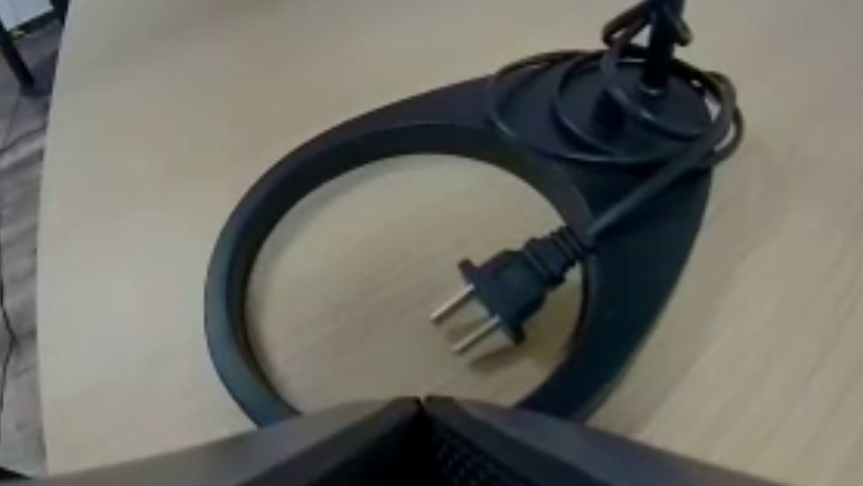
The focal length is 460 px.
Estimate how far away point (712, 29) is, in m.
0.276
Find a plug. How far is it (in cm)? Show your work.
Position in the image: (508, 286)
Edges: (478, 264), (537, 310)
Size in pixels = sqrt((537 - 478)^2 + (310 - 264)^2) = 75 px
Actual size ≈ 2.3 cm
Distance = focal length * actual size / size in pixels = 460 * 2.3 / 75 = 14.1 cm
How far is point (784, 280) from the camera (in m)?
0.146
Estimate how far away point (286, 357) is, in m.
0.143
